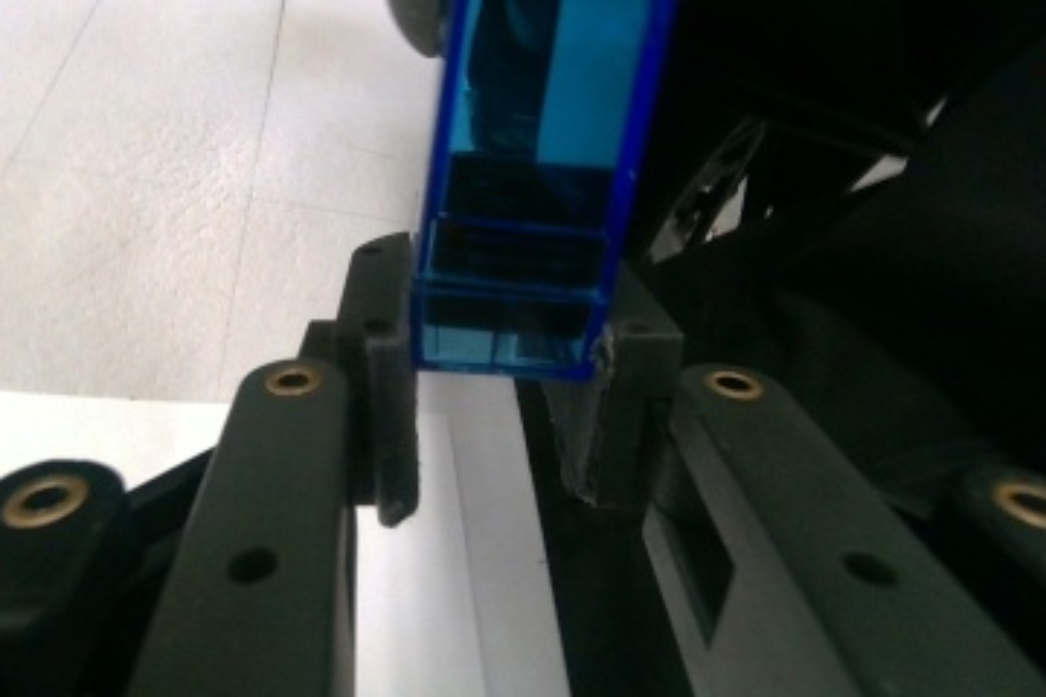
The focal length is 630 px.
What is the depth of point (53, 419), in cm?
18.9
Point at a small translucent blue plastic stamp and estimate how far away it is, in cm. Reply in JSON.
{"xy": [553, 62], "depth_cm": 7.5}
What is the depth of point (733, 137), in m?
0.393
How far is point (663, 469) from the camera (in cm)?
8.7
